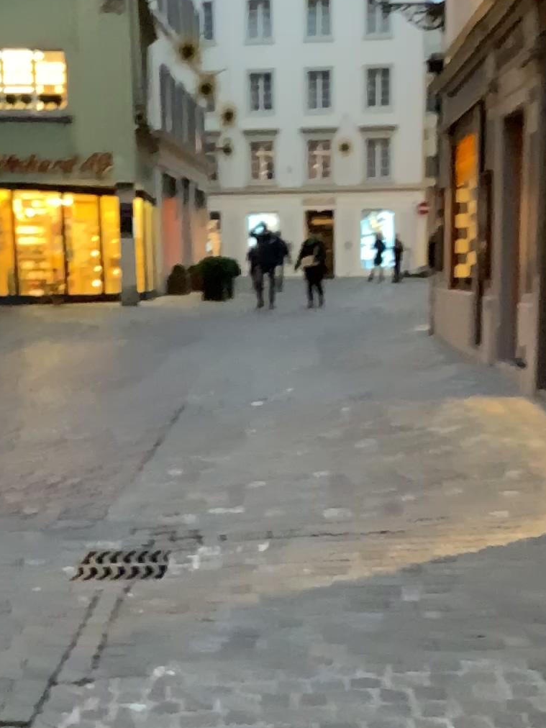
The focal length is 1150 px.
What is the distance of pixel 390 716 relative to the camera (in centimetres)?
292

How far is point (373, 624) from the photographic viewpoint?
3.63 meters

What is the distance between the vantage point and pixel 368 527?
4.75m

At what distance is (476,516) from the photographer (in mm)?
4837

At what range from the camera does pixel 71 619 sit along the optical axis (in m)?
3.78

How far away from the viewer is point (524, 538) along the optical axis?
4520mm

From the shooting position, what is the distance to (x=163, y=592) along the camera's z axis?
4044 mm
